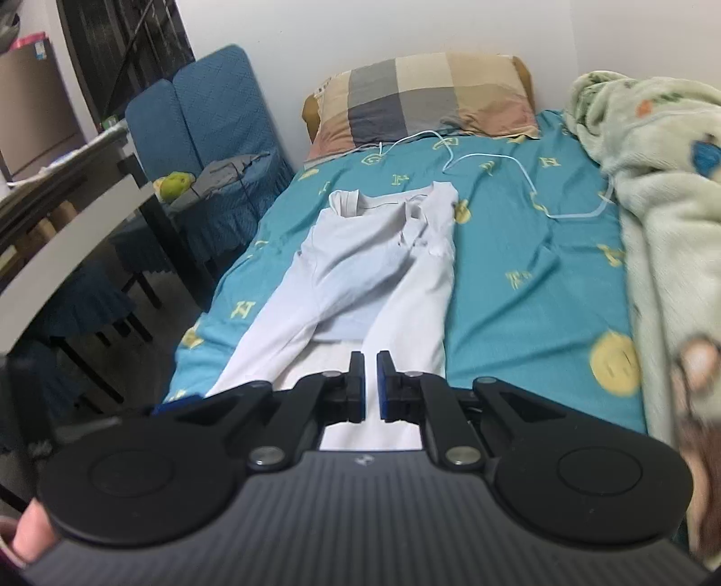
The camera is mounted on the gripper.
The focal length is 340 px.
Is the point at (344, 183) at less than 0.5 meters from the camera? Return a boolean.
False
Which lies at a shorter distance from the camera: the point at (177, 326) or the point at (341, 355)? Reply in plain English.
I'd say the point at (341, 355).
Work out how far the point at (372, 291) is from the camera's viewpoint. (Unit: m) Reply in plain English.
Depth: 0.400 meters.
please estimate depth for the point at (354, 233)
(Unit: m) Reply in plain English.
Its depth is about 0.464 meters.
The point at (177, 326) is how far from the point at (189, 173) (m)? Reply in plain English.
Around 0.676 meters, point to point.
